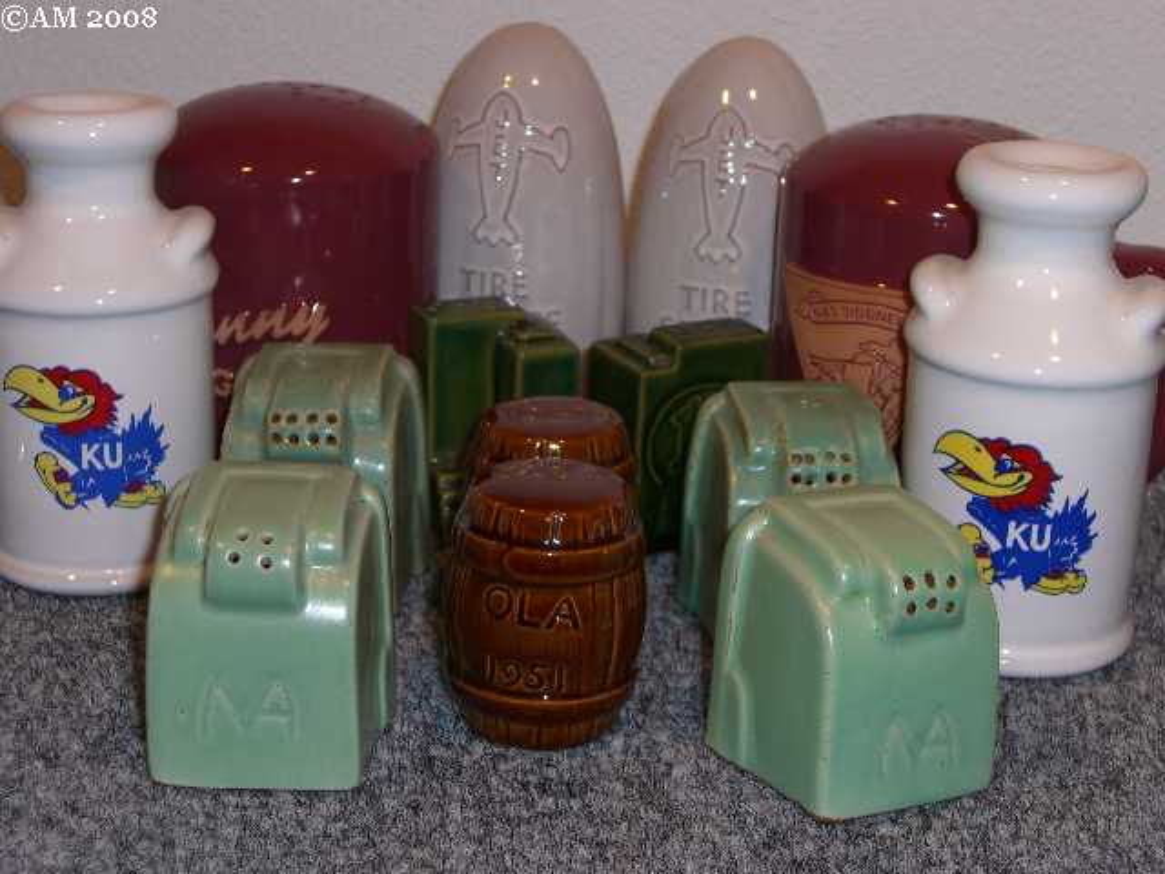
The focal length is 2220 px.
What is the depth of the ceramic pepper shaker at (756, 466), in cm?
55.6
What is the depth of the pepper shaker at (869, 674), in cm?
47.9
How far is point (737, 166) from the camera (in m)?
0.68
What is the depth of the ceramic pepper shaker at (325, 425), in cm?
57.3
